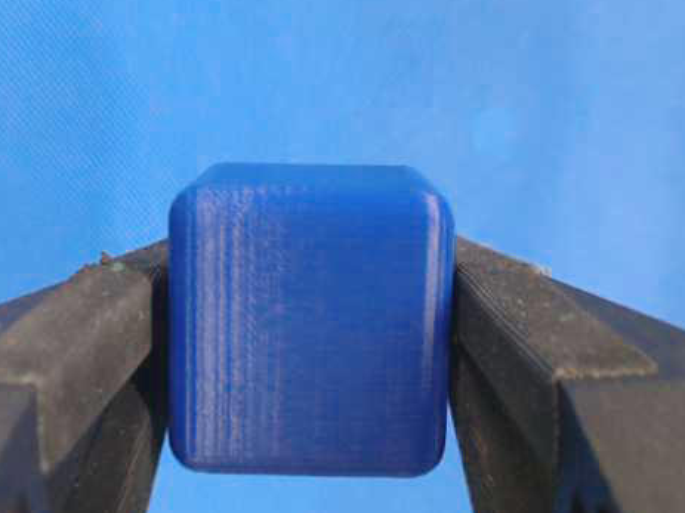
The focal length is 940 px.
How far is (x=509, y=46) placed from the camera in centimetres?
24.7

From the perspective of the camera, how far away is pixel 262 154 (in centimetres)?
24.7

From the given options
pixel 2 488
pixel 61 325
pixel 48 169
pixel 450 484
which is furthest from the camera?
pixel 450 484

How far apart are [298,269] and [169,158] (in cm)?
13.4

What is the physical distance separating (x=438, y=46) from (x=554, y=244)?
0.063 metres

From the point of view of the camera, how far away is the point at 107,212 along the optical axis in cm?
24.7

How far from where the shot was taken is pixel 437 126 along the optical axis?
0.819ft

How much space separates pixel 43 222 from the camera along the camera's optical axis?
247mm

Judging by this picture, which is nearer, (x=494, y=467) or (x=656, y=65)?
(x=494, y=467)

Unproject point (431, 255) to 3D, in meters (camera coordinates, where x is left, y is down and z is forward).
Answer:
(-0.011, 0.000, 0.122)

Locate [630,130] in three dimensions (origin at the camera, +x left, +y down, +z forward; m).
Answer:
(-0.077, -0.034, 0.255)

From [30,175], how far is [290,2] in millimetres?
82

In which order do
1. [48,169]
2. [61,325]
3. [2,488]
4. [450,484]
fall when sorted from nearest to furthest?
1. [2,488]
2. [61,325]
3. [48,169]
4. [450,484]

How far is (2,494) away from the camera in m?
0.088

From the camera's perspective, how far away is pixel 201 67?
0.241m

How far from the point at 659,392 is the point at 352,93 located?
16.6 cm

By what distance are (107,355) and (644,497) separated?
0.061m

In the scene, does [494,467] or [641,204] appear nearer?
[494,467]

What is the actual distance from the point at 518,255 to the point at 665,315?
0.150ft

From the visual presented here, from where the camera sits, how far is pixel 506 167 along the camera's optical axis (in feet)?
0.833

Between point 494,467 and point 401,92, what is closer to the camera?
point 494,467

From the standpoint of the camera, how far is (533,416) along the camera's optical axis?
0.105m

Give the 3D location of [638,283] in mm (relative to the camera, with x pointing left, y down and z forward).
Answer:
(-82, 7, 264)
